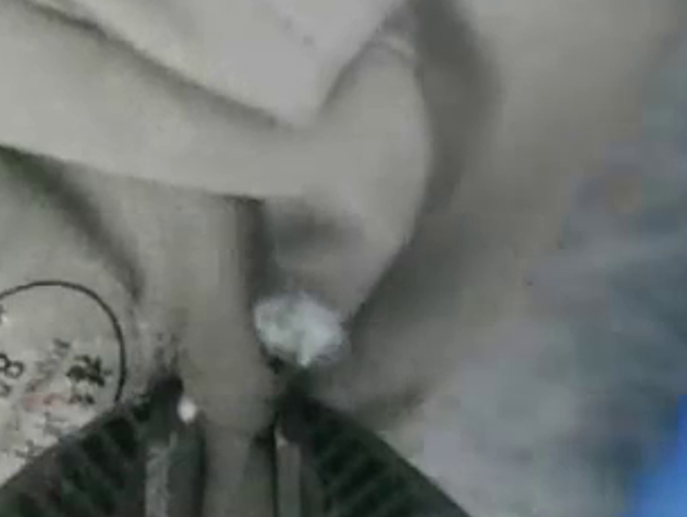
Is it the spot at pixel x=75, y=461 or the spot at pixel x=667, y=182 that's farther from the camera?
Answer: spot at pixel x=667, y=182
Q: distance between the spot at pixel x=393, y=459 and the spot at pixel x=41, y=171, in millimetres? Digits only.
Answer: 53
The spot at pixel x=649, y=348 further away than the spot at pixel x=393, y=459? True or false?
Answer: true
How far apart are the spot at pixel x=75, y=461 and the spot at pixel x=649, y=348 in real space, point to point, in millimetres? Digits only.
Answer: 75
Depth reading at the spot at pixel x=436, y=10, in millimetres? Digits only.
Answer: 118
